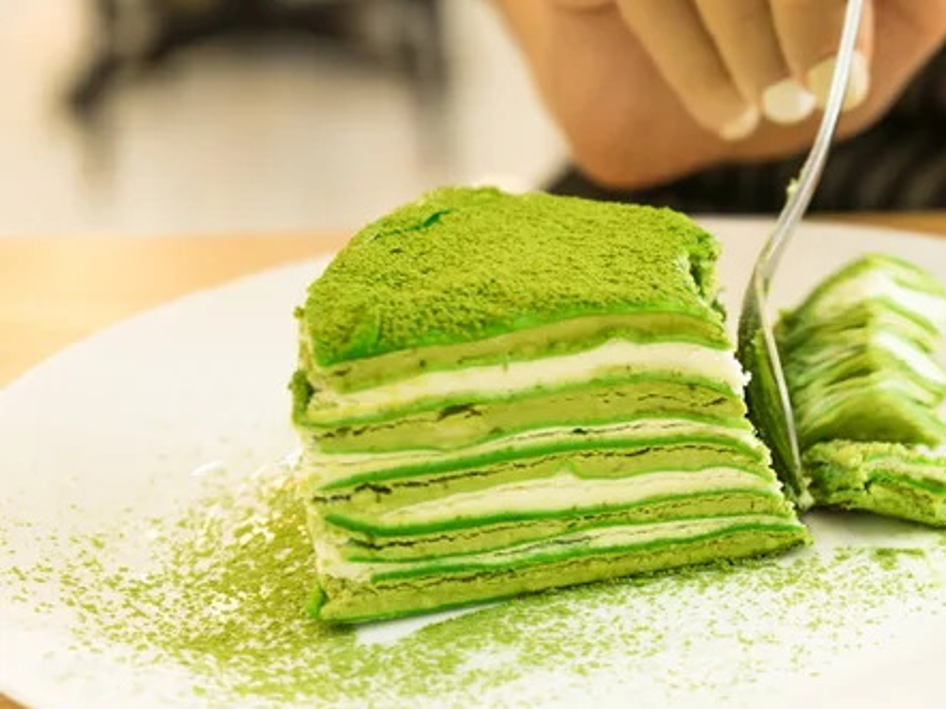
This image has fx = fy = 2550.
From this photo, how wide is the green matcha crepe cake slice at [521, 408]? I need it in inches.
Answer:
3.1 inches
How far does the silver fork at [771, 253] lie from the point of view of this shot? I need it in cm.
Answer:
49.9 centimeters
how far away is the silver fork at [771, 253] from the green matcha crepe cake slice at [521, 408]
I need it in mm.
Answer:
74 millimeters
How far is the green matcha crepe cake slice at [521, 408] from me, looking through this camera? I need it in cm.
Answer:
45.0 centimeters
